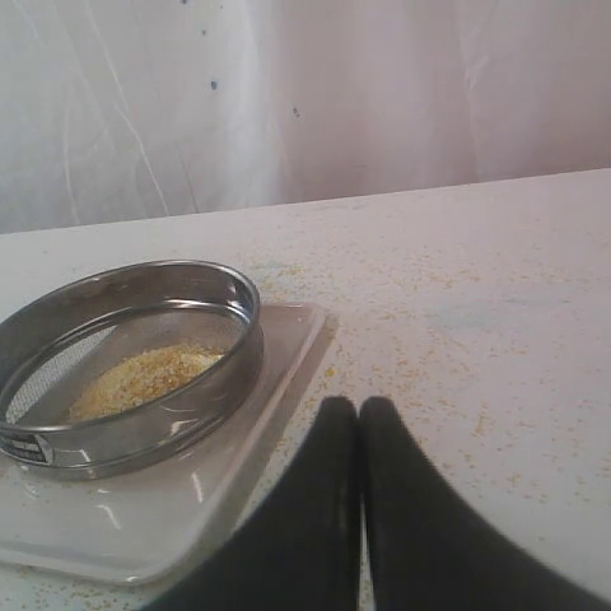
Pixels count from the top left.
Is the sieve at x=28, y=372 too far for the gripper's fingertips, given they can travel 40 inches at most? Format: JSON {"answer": false}
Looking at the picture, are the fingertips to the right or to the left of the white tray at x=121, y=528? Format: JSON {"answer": "right"}
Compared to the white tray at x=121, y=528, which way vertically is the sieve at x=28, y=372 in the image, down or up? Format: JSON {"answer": "up"}
